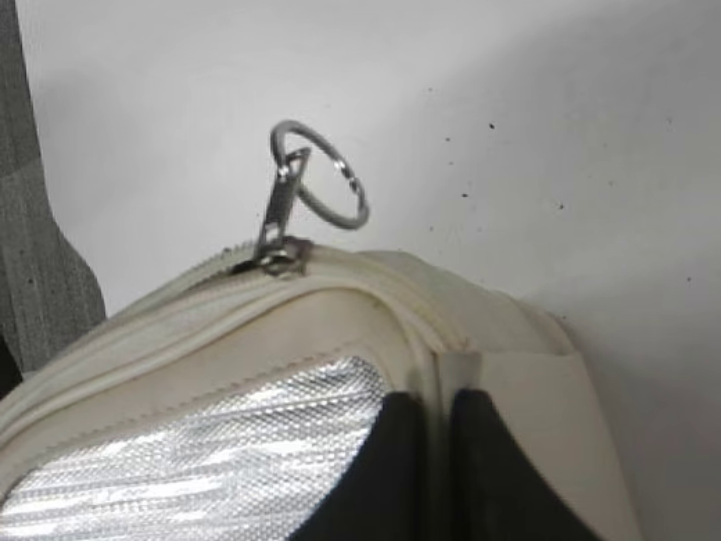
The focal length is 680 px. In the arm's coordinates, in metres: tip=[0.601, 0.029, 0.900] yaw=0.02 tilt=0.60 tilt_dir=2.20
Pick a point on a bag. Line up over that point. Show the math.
Bag: pixel (236, 475)
Spot straight below the gripper: (564, 396)
Error right in the picture ≈ -0.040 m
Error up in the picture ≈ -0.006 m
Picture right, in the arm's axes = (cos(yaw), sin(yaw)) = (cos(0.02), sin(0.02)) = (1.000, 0.020)
Picture up, in the arm's axes = (-sin(yaw), cos(yaw)) = (-0.020, 1.000)
Move = error right * picture right + error up * picture up = -0.040 * (1.000, 0.020) + (-0.006) * (-0.020, 1.000) = (-0.040, -0.007) m
Goal = tip + move = (0.601, 0.029) + (-0.040, -0.007) = (0.561, 0.022) m
Distance to move = sqrt((-0.040)^2 + (-0.007)^2) = 0.041 m
Lined up to begin with (within 0.02 m)? 0.041 >= 0.02, so no
